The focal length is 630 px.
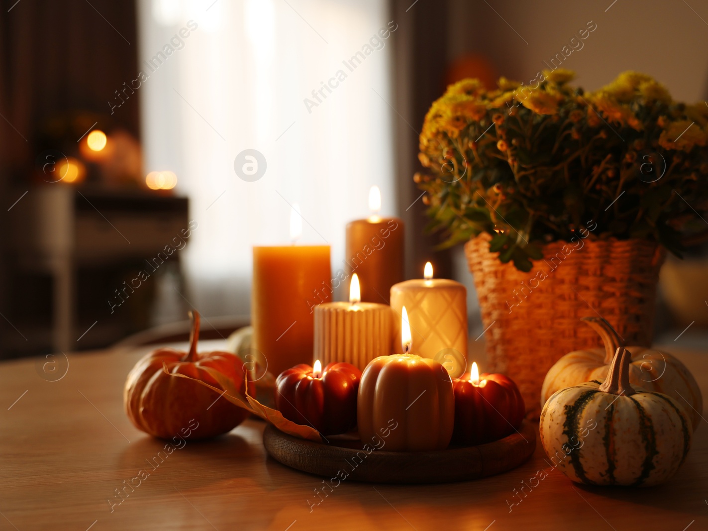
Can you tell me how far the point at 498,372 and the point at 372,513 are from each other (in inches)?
14.3

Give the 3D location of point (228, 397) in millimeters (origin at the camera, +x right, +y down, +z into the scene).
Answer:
(-125, 131, 627)

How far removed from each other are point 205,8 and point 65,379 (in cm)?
285

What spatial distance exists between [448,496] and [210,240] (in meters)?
3.07

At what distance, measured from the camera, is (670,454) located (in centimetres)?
53

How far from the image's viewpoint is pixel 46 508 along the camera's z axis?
526 mm

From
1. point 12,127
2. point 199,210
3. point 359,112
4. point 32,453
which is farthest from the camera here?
point 359,112

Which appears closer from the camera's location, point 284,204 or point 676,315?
point 676,315

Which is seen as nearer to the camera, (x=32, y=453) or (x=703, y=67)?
(x=32, y=453)

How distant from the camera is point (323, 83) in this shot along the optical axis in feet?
12.7

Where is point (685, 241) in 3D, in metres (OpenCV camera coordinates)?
(0.41, -0.03, 0.79)

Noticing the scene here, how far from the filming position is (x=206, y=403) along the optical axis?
69 centimetres

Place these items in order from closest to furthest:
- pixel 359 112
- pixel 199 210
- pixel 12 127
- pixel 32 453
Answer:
pixel 32 453, pixel 12 127, pixel 199 210, pixel 359 112

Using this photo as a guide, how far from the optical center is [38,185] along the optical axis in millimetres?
2693

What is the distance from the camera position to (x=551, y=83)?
77 centimetres

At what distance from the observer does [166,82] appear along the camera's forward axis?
3340 mm

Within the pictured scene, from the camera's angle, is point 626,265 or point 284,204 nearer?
point 626,265

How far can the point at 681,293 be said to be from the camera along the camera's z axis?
299 cm

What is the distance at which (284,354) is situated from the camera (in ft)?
2.61

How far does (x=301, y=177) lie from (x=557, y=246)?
312 centimetres

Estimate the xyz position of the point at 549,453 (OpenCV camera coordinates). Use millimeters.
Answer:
(176, 170, 570)

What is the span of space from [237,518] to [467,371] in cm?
35

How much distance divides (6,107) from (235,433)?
8.55 ft
